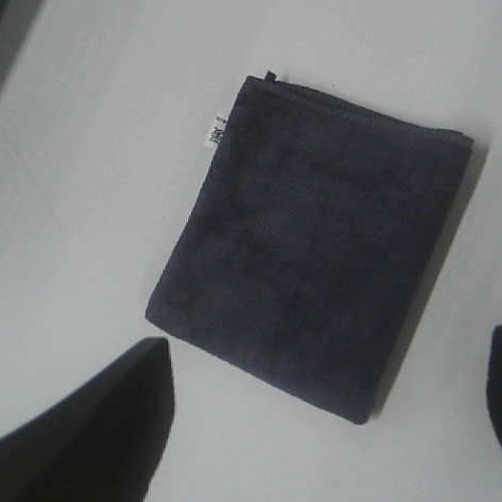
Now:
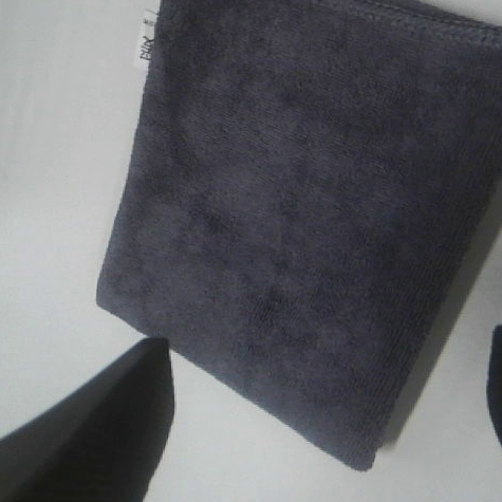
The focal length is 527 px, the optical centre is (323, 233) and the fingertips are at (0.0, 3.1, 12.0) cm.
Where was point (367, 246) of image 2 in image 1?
[367, 255]
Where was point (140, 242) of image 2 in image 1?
[193, 264]
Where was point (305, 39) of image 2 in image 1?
[328, 133]
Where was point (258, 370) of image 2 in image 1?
[282, 353]
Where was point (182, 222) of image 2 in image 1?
[229, 248]
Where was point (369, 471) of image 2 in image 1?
[364, 425]
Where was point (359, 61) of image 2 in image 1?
[362, 146]
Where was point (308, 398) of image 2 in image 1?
[322, 368]
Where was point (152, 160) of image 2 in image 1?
[212, 204]
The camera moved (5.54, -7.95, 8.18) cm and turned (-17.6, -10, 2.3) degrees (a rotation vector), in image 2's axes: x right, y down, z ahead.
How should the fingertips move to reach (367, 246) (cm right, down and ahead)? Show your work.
In image 1: (367, 255)
Lens distortion: small
With the camera's turn undone = (367, 255) rotated by (17.6, 10, -2.3) degrees = (464, 83)
Parallax in y = 83 - 246 = -163 px
Pixels from centre = 83 - 233 = -150 px
Depth = (focal length × move down - pixels from centre × move ahead) / parallax = (527 × (-7.95) - (-150) × 8.18) / (-163) = (-4189.65 - (-1227)) / (-163) = -2962.65 / (-163) = 18.2 cm
Right of the camera = (x - centre x) × depth / focal length = (367 - 323) × 18.2 / 527 = 1.5 cm
Down from the camera = (y - centre y) × depth / focal length = (246 - 233) × 18.2 / 527 = 0.4 cm
From the fingertips = (right, down, depth) - fingertips = (1.5, 0.4, 18.2) - (0.0, 3.1, 12.0) = (1.5, -2.7, 6.2) cm
Between the fingers? no
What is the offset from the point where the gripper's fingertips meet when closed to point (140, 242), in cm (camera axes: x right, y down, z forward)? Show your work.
In image 1: (193, 264)
Lens distortion: small
With the camera's turn undone = (193, 264) rotated by (17.6, 10, -2.3) degrees = (284, 104)
Parallax in x = 284 - 140 = 144 px
Pixels from centre = 284 - 323 = -39 px
Depth = (focal length × move right - pixels from centre × move ahead) / parallax = (527 × 5.54 - (-39) × 8.18) / 144 = (2919.58 - (-319.02)) / 144 = 3238.6 / 144 = 22.5 cm
Right of the camera = (x - centre x) × depth / focal length = (140 - 323) × 22.5 / 527 = -7.8 cm
Down from the camera = (y - centre y) × depth / focal length = (242 - 233) × 22.5 / 527 = 0.4 cm
From the fingertips = (right, down, depth) - fingertips = (-7.8, 0.4, 22.5) - (0.0, 3.1, 12.0) = (-7.8, -2.7, 10.5) cm
Between the fingers? no
